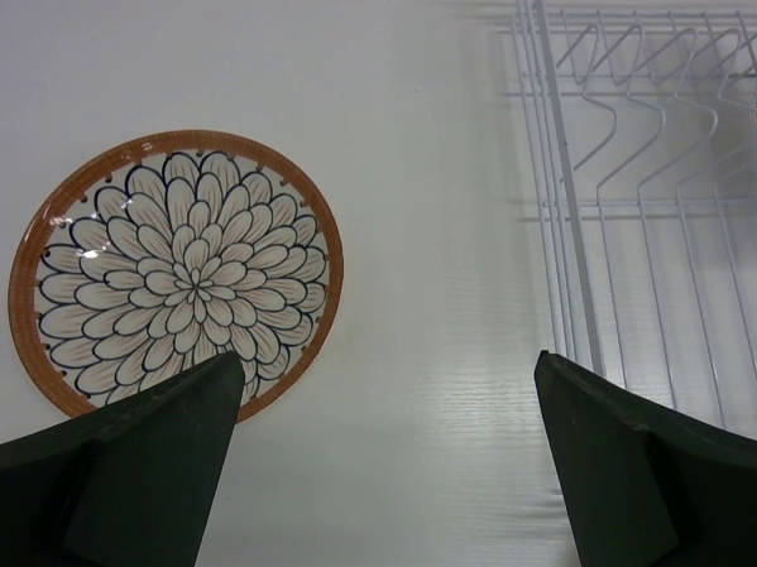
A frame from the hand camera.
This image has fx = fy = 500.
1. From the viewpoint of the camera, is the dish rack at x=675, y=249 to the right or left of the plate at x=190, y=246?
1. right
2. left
1. right
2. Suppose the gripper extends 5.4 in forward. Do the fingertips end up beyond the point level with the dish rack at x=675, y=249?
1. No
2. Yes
1. No
